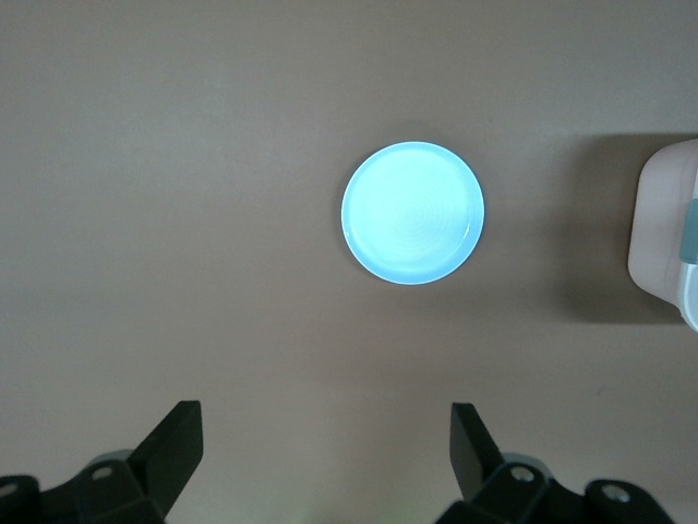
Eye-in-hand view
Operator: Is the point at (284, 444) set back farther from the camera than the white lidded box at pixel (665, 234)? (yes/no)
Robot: Yes
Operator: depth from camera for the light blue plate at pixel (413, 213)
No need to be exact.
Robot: It's roughly 57 cm from the lens.
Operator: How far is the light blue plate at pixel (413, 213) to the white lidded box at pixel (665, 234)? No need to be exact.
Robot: Around 29 cm, point to point.
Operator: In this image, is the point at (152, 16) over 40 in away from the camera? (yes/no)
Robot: No
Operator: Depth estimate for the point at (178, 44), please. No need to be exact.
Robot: 53 cm or so.
